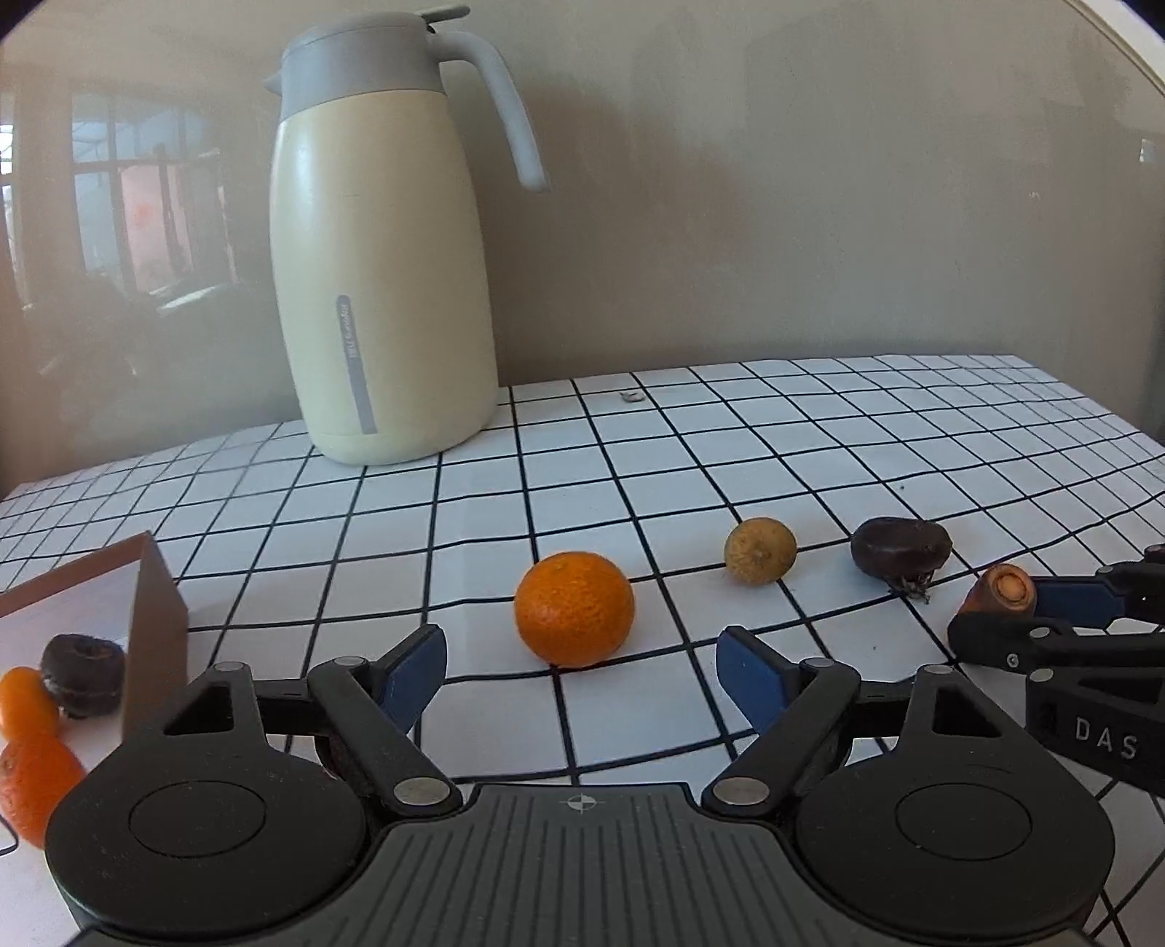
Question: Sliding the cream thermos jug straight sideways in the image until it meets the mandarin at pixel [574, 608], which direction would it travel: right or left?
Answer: right

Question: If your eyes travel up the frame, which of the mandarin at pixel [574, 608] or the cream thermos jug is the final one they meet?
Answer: the cream thermos jug

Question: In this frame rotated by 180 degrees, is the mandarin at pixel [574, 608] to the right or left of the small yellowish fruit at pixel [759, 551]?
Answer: right

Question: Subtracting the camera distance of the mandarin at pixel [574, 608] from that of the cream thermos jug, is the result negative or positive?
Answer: positive

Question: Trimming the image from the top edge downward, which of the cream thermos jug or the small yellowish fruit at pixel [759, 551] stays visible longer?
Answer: the small yellowish fruit

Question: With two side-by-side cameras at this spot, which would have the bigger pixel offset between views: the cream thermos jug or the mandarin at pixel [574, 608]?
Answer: the mandarin

